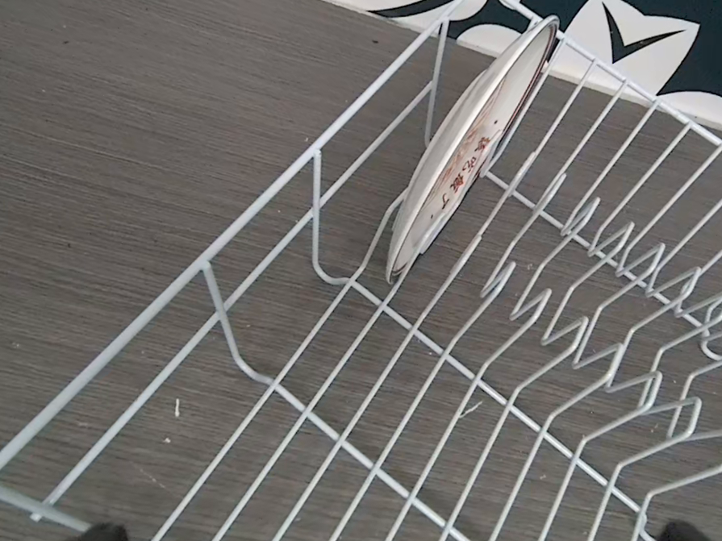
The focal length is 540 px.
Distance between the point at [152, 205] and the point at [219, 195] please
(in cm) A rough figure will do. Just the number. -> 5
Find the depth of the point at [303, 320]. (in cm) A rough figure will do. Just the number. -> 37
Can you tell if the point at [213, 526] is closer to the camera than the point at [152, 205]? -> Yes
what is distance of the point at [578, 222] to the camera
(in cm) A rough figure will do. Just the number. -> 45
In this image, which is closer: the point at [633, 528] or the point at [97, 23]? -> point at [633, 528]
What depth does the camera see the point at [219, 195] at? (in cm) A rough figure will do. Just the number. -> 40
